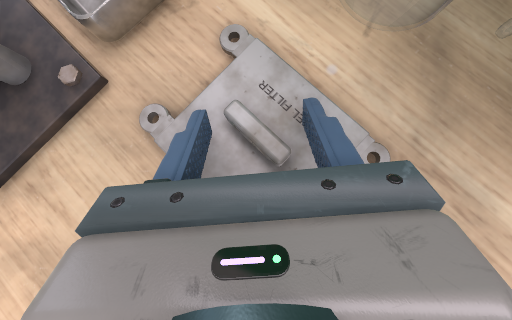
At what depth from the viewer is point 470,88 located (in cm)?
18.3

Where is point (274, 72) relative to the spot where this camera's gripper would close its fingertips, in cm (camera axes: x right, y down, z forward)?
(1.6, -4.3, 2.8)

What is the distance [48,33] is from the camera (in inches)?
8.03

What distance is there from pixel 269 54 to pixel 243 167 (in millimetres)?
100

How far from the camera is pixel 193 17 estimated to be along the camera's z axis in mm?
209

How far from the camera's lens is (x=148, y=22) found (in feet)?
0.695

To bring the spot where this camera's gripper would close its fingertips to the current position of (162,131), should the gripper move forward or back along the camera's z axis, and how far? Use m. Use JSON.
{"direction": "forward", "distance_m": 0.028}

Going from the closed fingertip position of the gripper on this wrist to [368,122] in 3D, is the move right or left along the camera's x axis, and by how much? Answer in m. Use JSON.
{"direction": "right", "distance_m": 0.095}

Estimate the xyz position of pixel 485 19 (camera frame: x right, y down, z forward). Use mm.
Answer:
(197, -120, 190)

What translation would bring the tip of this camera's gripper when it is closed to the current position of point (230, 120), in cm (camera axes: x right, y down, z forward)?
(-1.9, 0.2, 0.5)

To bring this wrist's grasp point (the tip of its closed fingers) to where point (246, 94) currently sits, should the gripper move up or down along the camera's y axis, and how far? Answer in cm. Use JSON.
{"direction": "up", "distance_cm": 2.4}

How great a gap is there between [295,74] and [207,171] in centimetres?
11.0

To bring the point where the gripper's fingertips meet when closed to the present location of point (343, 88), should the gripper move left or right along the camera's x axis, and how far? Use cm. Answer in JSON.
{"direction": "right", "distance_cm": 7.6}

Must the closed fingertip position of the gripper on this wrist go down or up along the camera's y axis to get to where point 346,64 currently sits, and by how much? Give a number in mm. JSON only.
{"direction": "up", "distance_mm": 52}

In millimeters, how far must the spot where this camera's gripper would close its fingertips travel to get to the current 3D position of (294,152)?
44

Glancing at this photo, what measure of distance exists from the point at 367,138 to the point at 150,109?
0.600 feet

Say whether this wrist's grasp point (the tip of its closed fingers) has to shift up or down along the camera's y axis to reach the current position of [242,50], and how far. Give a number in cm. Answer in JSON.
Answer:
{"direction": "up", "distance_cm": 6.4}

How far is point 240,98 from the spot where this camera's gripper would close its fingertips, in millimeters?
36

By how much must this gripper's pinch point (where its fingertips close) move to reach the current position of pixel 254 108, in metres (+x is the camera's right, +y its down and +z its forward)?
(-0.001, -0.011, 0.025)

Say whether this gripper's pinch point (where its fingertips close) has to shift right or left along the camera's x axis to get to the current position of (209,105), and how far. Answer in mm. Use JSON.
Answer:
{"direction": "left", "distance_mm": 39}
